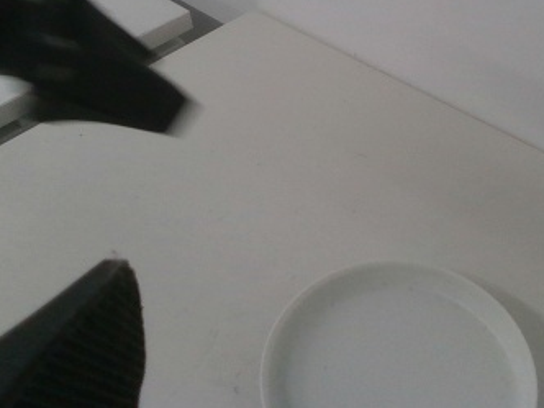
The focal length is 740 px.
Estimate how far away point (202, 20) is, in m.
0.969
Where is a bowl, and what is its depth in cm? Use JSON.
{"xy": [397, 348], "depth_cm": 54.0}
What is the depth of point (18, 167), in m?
0.706
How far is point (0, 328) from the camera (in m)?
0.573
